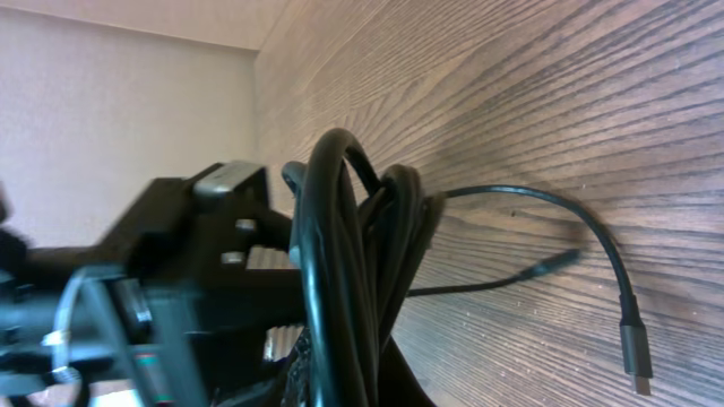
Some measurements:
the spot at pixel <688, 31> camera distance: 0.16 metres
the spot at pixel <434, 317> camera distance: 0.33 metres
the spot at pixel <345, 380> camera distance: 0.07 metres
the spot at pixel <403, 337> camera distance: 0.38 metres
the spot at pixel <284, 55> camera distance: 0.69 metres
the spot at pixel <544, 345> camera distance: 0.23 metres
